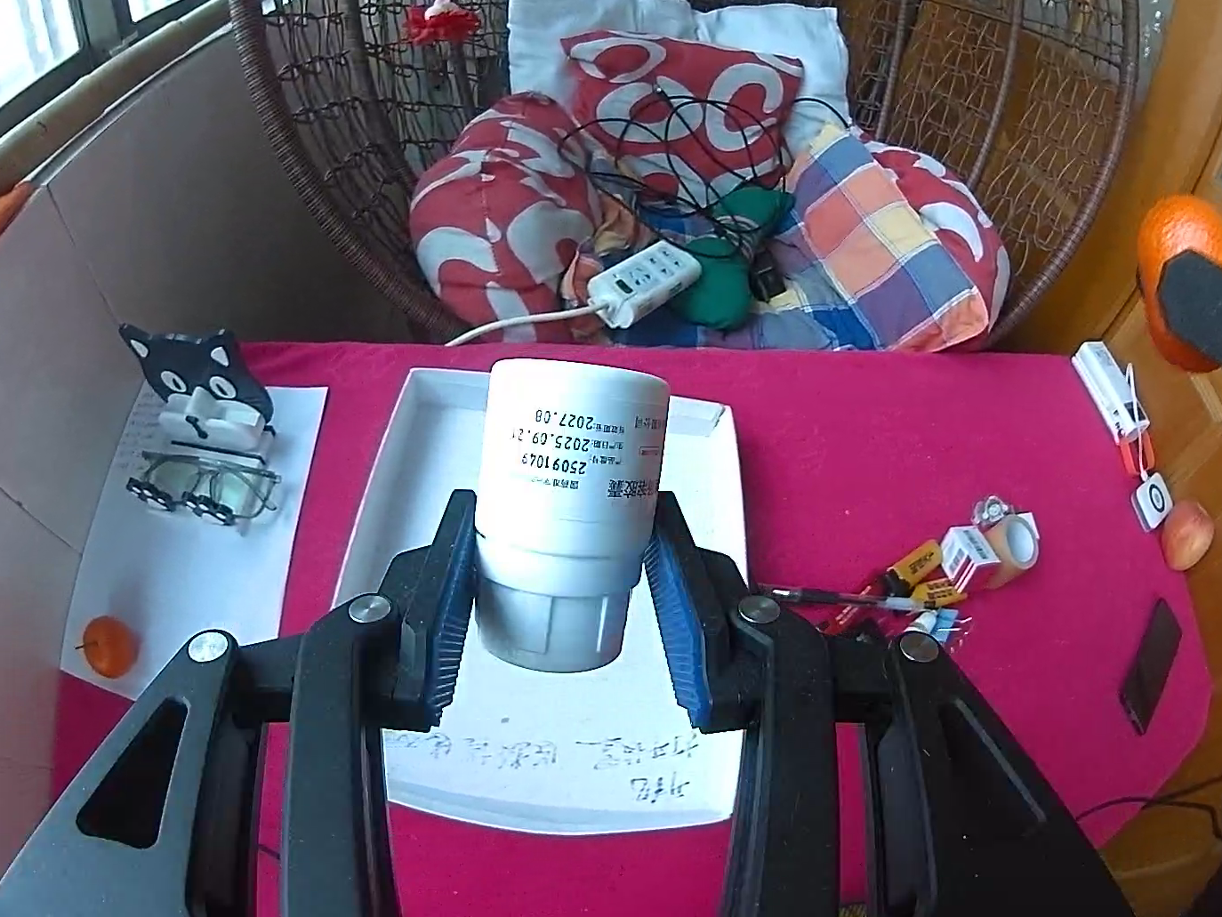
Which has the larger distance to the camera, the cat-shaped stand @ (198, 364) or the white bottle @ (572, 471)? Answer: The cat-shaped stand.
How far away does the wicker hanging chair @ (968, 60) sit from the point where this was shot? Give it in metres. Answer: 0.548 metres.
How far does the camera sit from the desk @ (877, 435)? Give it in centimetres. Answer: 44.1 centimetres.
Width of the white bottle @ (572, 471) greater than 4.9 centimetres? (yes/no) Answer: No.
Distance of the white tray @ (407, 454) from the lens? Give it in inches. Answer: 15.7 inches.
